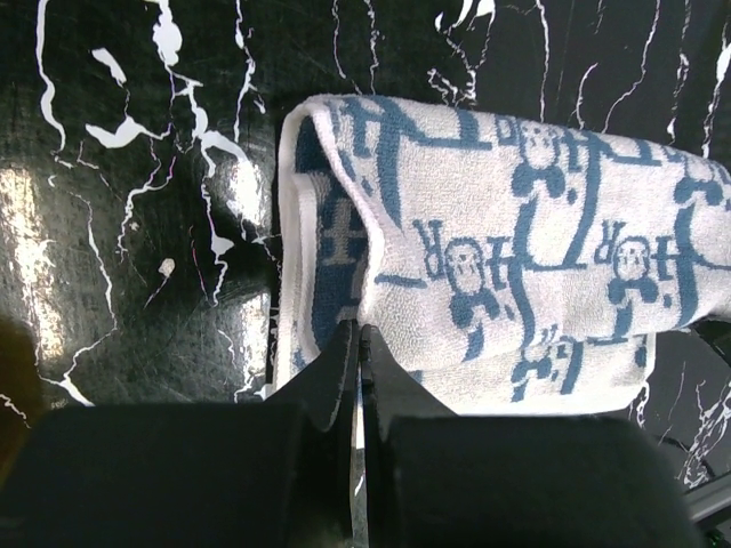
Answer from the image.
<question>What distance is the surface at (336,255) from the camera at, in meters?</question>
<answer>approx. 0.165 m</answer>
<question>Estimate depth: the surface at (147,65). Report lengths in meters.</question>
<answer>approx. 0.143 m</answer>
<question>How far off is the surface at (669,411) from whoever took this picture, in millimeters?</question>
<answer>approx. 355 mm</answer>
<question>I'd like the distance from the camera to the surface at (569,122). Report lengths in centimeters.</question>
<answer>approx. 22.3 cm</answer>
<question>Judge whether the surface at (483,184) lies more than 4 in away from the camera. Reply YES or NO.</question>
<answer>YES</answer>
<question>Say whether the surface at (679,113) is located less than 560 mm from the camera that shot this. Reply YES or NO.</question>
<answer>YES</answer>
